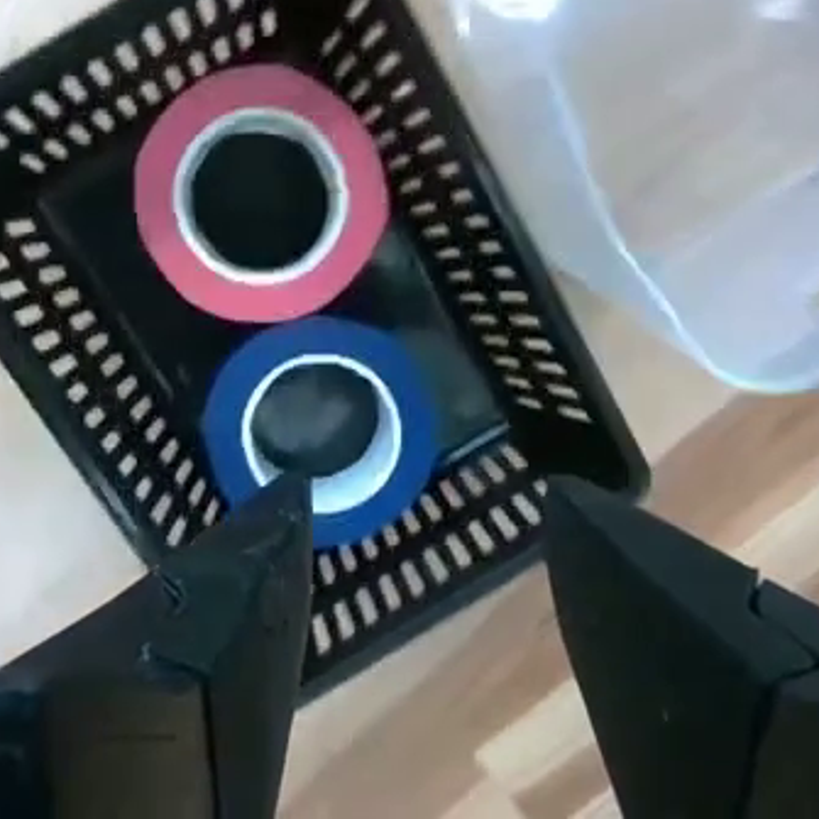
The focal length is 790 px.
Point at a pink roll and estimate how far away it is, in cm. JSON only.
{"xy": [257, 99], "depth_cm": 18.9}
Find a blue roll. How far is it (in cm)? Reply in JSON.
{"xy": [365, 492], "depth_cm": 21.7}
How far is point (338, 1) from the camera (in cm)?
18.0
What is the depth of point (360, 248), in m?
0.199
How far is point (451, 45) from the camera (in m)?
0.219
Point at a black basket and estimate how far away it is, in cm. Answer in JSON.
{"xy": [1, 172], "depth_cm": 18.6}
